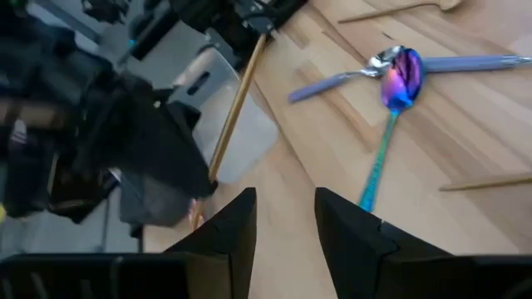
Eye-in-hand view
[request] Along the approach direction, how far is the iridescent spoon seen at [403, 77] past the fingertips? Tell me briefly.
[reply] Around 20.2 cm to go.
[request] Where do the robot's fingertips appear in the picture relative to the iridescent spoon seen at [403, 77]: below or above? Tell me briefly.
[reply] In the picture, the robot's fingertips are below the iridescent spoon seen at [403, 77].
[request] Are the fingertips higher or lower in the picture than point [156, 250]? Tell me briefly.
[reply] The fingertips are higher in the picture.
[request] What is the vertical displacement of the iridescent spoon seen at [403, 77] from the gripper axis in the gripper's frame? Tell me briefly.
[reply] 2.8 cm up in the tool frame.
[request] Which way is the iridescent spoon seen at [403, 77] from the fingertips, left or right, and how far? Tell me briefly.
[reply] Something like 13.9 cm right.
